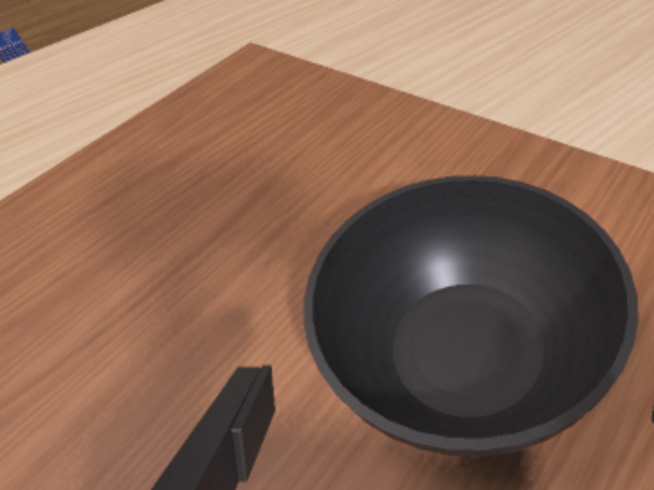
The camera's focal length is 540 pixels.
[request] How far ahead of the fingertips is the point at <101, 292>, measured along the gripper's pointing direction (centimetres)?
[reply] roughly 11 cm
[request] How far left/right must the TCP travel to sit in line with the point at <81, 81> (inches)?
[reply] left: 10 in
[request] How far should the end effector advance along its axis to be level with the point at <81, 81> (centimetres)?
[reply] roughly 28 cm
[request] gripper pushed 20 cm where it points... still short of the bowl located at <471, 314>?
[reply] nope
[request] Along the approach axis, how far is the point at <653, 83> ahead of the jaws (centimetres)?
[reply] roughly 22 cm
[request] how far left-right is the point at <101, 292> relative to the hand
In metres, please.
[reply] left: 0.15 m
